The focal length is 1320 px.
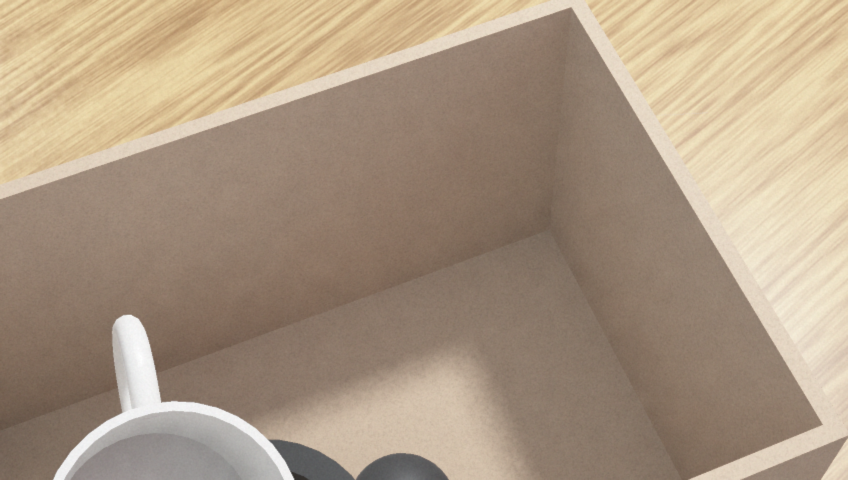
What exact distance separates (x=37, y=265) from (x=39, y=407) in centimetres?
11.5

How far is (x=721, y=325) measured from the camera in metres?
0.476

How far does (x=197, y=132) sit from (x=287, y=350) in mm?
168

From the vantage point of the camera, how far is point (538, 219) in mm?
642

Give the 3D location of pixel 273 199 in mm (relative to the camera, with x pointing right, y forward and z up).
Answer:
(-62, 541, 17)

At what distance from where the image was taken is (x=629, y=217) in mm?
532

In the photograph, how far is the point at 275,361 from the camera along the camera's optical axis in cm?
62.3

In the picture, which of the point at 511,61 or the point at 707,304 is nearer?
the point at 707,304

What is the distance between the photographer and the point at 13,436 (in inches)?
23.92

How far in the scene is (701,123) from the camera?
68.9cm

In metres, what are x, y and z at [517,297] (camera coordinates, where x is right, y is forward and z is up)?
(0.045, 0.637, -0.028)

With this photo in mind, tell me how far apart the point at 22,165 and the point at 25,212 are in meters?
0.214

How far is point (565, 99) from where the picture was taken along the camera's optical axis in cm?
55.9

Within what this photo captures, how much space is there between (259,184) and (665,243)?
16.1 centimetres

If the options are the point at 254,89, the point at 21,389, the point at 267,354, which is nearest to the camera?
the point at 21,389

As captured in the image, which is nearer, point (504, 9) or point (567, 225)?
point (567, 225)

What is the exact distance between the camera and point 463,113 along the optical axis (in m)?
0.543
